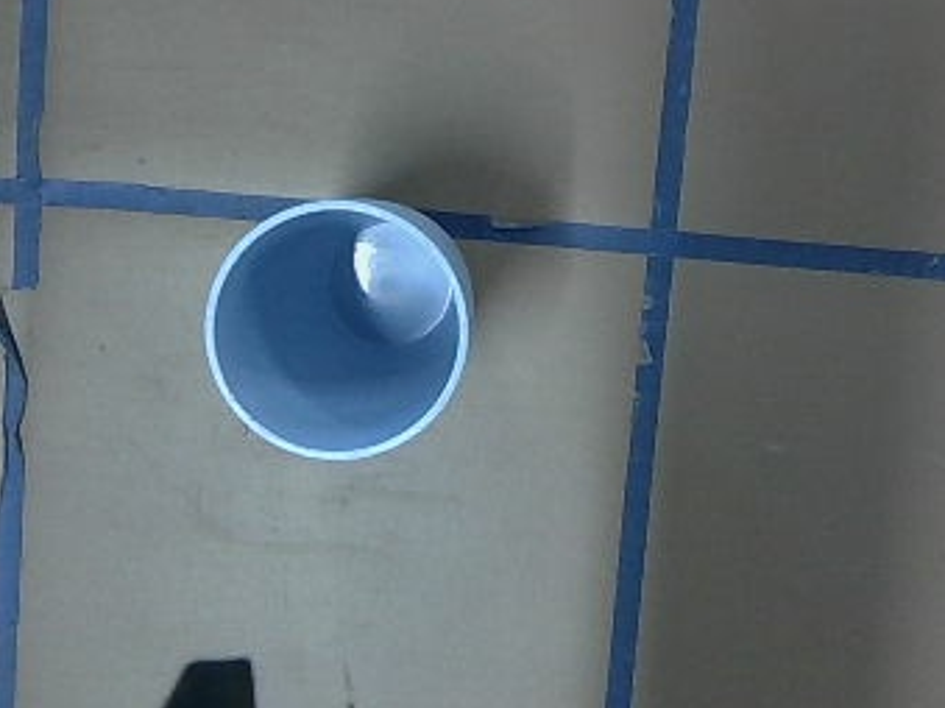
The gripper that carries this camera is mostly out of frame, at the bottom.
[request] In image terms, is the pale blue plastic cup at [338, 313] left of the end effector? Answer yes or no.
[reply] yes
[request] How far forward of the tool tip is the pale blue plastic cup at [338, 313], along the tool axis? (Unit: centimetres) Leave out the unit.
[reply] 32.3
